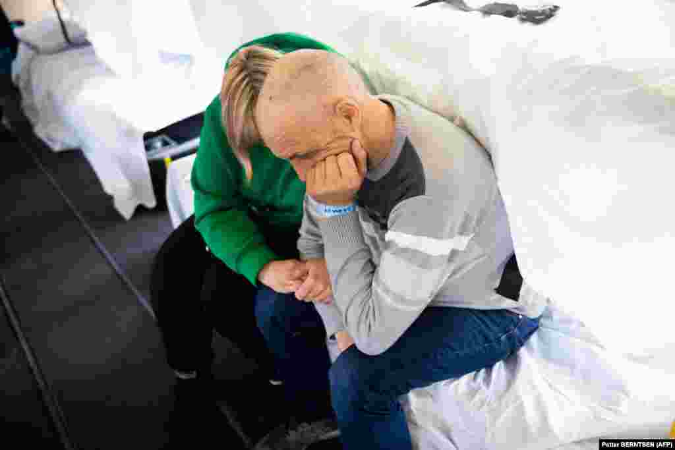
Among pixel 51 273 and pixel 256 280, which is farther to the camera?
pixel 51 273

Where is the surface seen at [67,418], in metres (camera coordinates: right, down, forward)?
(-0.74, 0.53, 1.45)

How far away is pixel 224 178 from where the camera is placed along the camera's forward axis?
1125 millimetres

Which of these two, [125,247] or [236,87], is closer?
[236,87]

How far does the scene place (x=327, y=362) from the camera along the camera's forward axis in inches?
45.4

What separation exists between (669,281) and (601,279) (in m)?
0.08

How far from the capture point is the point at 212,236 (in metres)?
1.13

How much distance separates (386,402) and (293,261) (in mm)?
338

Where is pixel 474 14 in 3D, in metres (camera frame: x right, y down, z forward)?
(0.24, -0.37, 0.93)

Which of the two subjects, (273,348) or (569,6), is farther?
(273,348)

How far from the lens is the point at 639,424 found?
774 millimetres

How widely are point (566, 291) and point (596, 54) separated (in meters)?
0.34

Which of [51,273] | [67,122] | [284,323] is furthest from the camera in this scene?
[67,122]

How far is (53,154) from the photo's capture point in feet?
9.53

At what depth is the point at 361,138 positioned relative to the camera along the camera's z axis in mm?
775

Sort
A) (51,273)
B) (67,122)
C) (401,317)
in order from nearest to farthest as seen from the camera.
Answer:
1. (401,317)
2. (51,273)
3. (67,122)

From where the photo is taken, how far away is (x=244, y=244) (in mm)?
1102

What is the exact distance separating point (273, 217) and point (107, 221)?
1.38m

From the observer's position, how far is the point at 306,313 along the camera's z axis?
42.1 inches

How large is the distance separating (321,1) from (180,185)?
692mm

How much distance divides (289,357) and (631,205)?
716mm

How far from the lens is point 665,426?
76 centimetres

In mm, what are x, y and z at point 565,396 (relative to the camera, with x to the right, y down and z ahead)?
(359, 271, 833)
